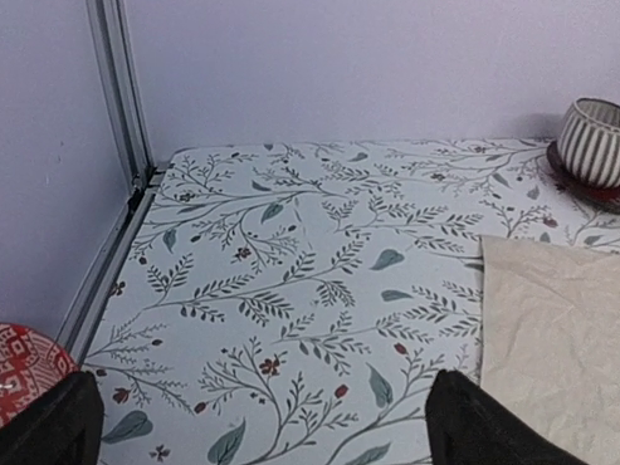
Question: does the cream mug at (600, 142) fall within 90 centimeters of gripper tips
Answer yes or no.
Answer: yes

